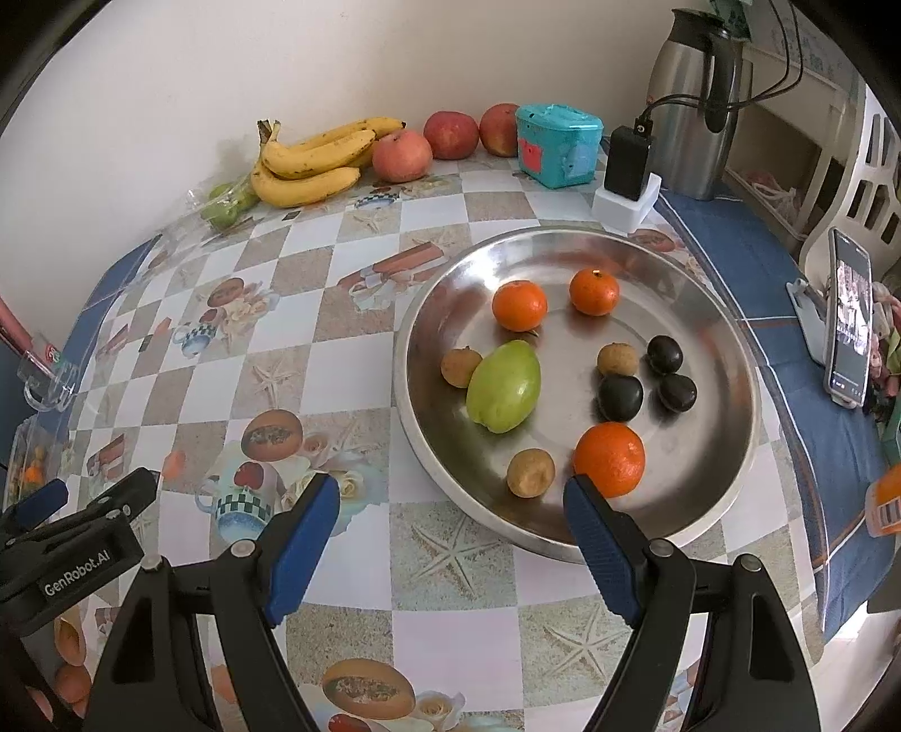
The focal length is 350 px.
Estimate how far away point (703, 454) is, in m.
0.168
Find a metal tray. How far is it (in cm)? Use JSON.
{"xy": [699, 451], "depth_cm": 17.1}
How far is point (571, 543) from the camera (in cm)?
13.5
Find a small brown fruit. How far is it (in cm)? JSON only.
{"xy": [530, 471], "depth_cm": 16.6}
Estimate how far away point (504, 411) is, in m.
0.176
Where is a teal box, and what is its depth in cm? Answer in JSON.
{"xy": [558, 135], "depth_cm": 26.7}
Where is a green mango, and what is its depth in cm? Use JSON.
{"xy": [505, 387], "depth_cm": 17.7}
